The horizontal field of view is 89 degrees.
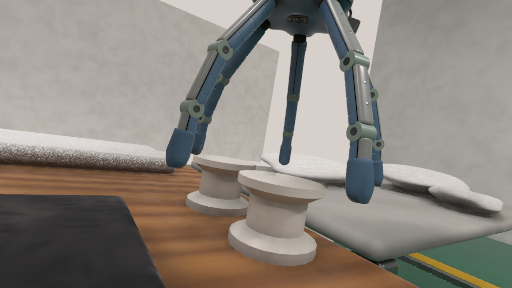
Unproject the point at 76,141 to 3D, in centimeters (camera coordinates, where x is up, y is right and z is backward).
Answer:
(0.5, -38.9, -56.4)

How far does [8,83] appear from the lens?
241.88 inches

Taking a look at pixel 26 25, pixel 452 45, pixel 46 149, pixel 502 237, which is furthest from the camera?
pixel 26 25

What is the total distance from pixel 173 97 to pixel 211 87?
8.644 m

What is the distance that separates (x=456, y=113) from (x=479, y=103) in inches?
12.93

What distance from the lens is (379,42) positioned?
5734mm

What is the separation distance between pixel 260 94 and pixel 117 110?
16.496 feet

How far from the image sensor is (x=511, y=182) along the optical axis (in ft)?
12.257

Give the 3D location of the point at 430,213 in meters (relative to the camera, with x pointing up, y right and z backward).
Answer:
(-0.209, 0.526, -0.783)

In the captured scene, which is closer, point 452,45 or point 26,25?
point 452,45

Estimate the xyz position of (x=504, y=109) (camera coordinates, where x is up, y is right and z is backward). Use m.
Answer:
(0.518, 3.729, -3.898)

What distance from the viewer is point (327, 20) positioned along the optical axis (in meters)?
0.194

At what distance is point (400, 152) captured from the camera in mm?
5064

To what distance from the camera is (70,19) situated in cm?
665.5

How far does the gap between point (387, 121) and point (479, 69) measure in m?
1.643

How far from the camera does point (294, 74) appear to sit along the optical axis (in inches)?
11.82

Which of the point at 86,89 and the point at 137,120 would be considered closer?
the point at 86,89

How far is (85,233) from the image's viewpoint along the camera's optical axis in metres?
0.158

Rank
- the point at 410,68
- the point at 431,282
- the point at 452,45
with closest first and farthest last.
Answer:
the point at 431,282 → the point at 452,45 → the point at 410,68

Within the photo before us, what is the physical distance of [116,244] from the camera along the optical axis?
15.1 cm

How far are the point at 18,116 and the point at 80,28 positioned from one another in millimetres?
2674

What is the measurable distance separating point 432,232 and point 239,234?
1.697ft

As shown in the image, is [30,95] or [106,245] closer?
[106,245]
